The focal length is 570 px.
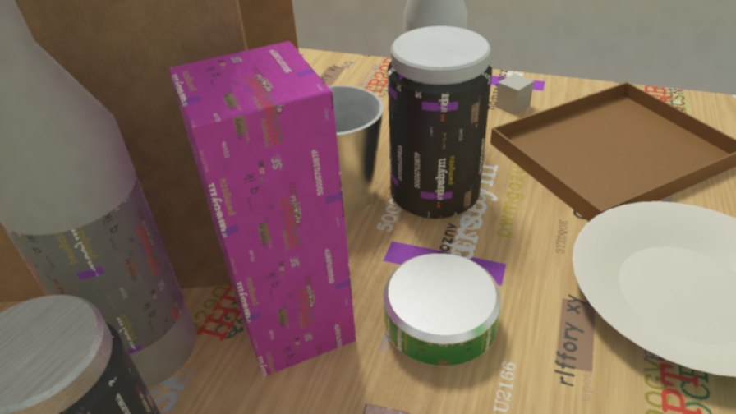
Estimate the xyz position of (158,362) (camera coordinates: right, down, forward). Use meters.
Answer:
(-0.144, 0.107, 0.393)

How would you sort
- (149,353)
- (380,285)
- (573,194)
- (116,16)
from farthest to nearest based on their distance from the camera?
(573,194) → (380,285) → (149,353) → (116,16)

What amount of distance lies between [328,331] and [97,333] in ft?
0.601

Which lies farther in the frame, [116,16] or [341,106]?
[341,106]

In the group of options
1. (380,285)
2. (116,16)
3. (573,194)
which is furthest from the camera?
(573,194)

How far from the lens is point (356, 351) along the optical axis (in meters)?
0.417

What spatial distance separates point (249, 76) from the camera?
0.306m

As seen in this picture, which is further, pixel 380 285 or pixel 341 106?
pixel 341 106

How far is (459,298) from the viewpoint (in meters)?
0.406

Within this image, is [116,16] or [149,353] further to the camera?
[149,353]

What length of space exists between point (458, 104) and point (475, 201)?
11.6 centimetres

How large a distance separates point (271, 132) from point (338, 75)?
481 millimetres

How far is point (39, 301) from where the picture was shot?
10.30 inches

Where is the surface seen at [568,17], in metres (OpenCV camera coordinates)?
(0.282, -0.266, 0.799)

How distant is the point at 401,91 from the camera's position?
0.451 metres

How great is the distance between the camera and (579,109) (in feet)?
2.129

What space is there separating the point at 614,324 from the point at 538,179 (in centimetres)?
19.3

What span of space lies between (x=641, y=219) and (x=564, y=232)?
0.208 feet

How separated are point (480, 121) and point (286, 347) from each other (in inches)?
9.30

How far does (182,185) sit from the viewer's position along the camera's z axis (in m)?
0.405

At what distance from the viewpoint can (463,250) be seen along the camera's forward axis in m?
0.491

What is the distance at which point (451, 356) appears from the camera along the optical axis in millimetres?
391

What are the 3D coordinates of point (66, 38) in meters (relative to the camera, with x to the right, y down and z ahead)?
(-0.175, -0.098, 0.332)
